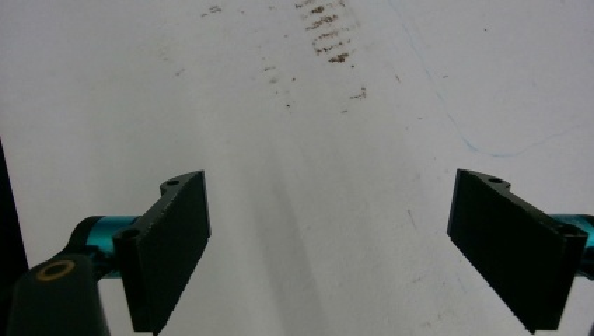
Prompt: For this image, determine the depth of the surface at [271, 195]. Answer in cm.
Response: About 20.6 cm

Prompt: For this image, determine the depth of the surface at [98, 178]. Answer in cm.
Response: About 19.9 cm

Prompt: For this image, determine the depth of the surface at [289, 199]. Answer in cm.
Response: About 20.6 cm

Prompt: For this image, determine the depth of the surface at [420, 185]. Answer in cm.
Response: About 21.7 cm

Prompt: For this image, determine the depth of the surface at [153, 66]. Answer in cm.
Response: About 22.0 cm

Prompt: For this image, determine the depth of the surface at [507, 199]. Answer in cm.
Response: About 7.7 cm

